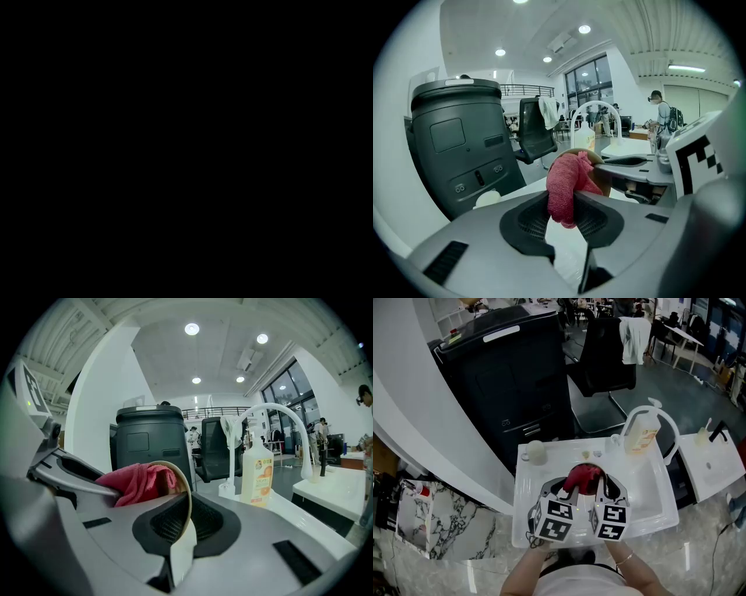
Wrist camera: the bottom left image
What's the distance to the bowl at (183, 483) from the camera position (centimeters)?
approx. 11.0 centimeters
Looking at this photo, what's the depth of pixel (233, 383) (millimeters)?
approx. 5060 millimeters
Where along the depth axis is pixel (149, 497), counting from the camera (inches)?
approx. 3.7 inches
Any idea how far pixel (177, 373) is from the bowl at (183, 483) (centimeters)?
approx. 618.5 centimeters
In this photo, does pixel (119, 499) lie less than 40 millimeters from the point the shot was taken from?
no
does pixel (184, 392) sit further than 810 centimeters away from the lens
no
